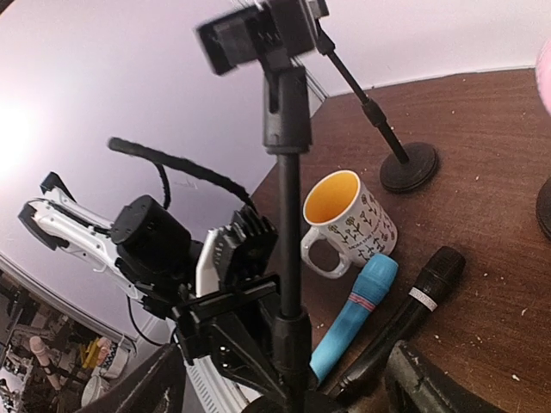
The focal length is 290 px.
For a vector drawn from the black microphone at (x=439, y=275) to the pale mug in image coordinates, does its horizontal component point right or left? -> Left.
Would you agree or disagree with calling it a mistake to say the pale mug is left of the gripper from the camera's view? -> Agree.
